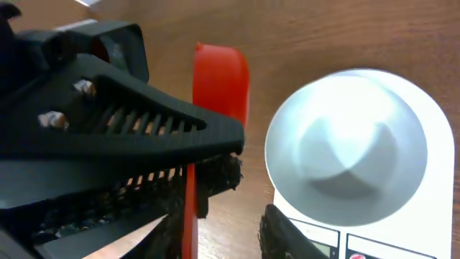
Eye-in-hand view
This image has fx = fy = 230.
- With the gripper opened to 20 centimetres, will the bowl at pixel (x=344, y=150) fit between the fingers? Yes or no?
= Yes.
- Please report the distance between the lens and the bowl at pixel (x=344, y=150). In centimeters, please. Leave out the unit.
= 21.9
